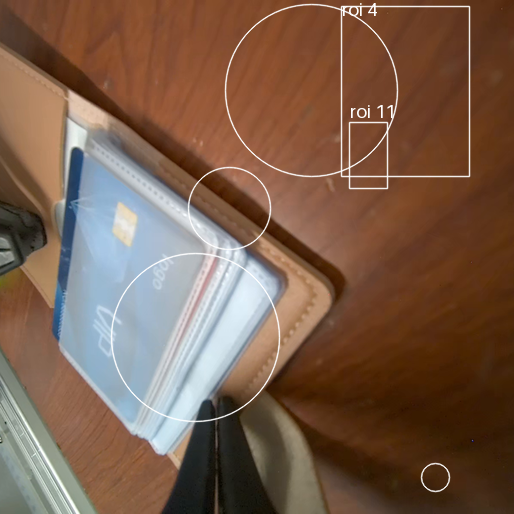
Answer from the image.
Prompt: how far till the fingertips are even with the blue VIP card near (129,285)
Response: Approx. 0.022 m.

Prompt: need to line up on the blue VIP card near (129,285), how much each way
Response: 0.029 m to the left / 0.033 m up.

